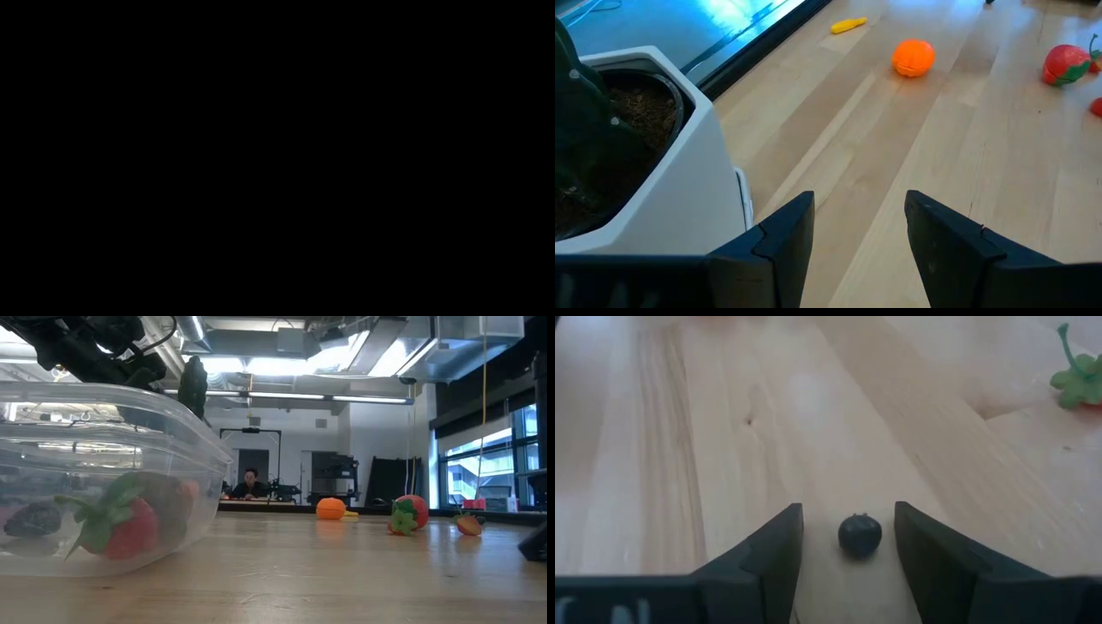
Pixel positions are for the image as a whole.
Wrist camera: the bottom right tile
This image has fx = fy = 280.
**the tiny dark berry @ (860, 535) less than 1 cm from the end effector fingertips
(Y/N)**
N

